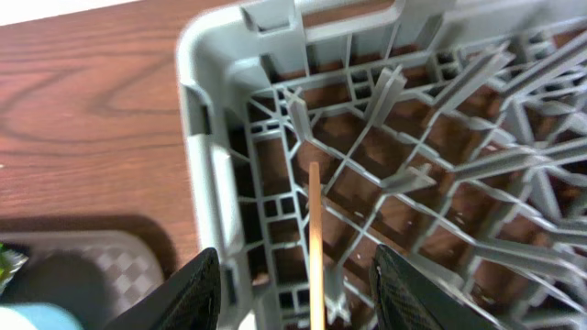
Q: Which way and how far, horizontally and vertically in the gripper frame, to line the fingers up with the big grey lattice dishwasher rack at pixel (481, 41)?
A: 14.6 cm to the right; 6.2 cm up
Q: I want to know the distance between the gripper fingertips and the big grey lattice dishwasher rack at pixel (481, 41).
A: 23.7 cm
